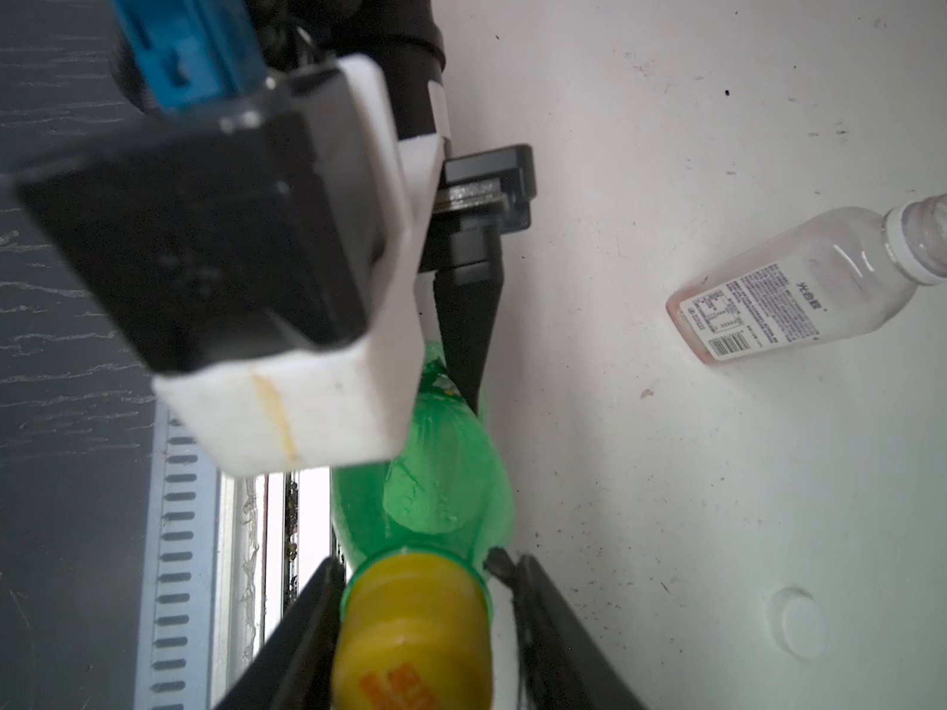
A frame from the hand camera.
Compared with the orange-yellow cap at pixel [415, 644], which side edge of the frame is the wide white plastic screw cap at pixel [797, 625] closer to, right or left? Right.
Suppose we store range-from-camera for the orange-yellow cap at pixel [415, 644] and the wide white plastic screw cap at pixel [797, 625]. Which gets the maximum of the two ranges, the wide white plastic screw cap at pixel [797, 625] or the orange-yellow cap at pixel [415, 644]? The wide white plastic screw cap.
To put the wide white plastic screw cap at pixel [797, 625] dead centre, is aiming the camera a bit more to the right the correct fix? Yes.
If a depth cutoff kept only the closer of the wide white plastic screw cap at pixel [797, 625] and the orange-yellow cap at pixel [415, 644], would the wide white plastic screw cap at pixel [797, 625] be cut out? Yes.
